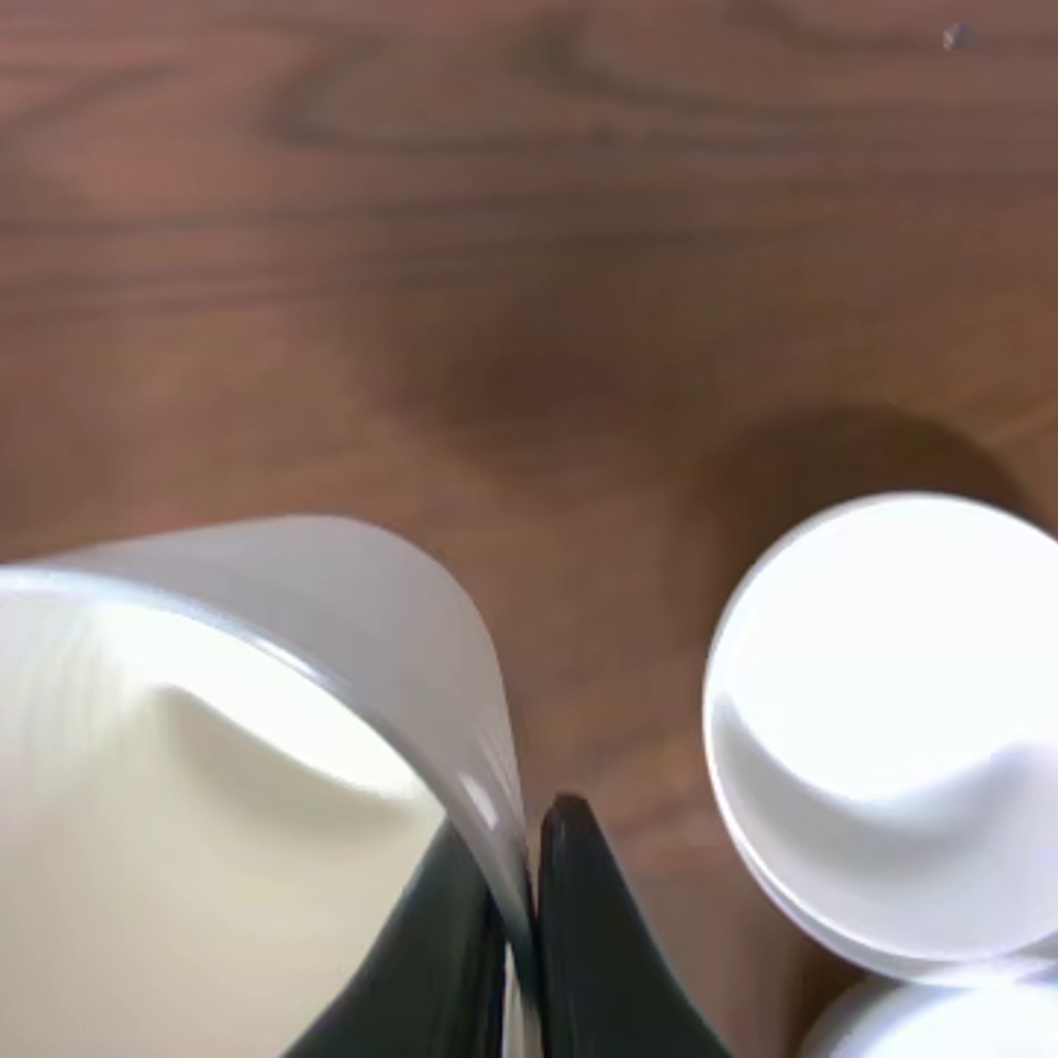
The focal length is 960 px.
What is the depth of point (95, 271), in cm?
31.4
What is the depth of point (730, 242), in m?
0.315
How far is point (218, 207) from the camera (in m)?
0.318
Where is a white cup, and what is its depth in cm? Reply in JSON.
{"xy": [941, 745], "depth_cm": 28.6}
